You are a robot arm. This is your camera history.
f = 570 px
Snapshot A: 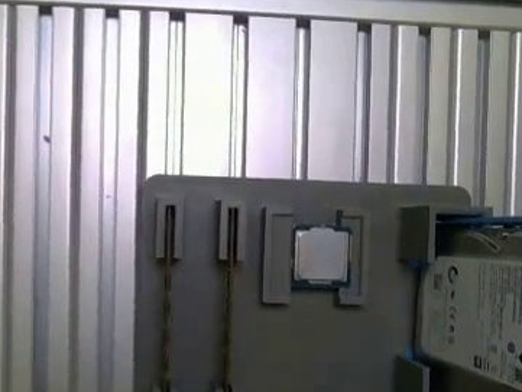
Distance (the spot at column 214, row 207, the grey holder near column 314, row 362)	11.3 centimeters
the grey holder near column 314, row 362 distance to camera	35.0 centimeters
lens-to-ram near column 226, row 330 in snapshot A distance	33.7 centimeters
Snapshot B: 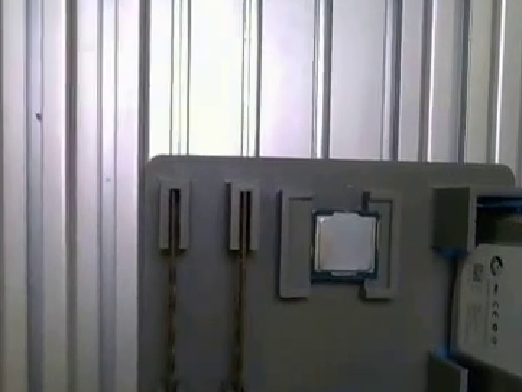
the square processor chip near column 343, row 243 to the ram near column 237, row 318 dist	6.9 centimeters
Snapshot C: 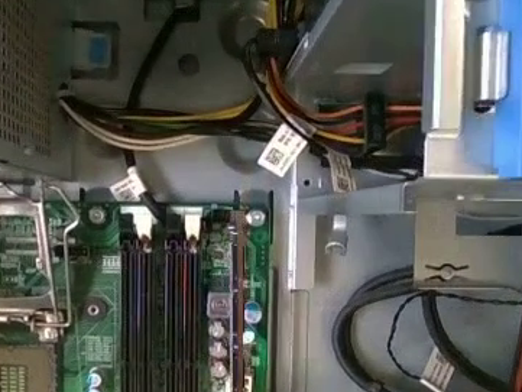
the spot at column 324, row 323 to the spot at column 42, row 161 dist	15.1 centimeters
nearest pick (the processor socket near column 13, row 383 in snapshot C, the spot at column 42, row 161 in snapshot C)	The spot at column 42, row 161 in snapshot C
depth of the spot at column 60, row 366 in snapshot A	32.8 centimeters
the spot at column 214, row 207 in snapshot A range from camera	34.3 centimeters
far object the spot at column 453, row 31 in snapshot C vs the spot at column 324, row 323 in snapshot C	The spot at column 324, row 323 in snapshot C
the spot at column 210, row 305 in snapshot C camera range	25.0 centimeters
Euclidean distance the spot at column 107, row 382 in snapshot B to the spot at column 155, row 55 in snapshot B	18.2 centimeters
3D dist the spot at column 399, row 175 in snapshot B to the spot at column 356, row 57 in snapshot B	7.0 centimeters
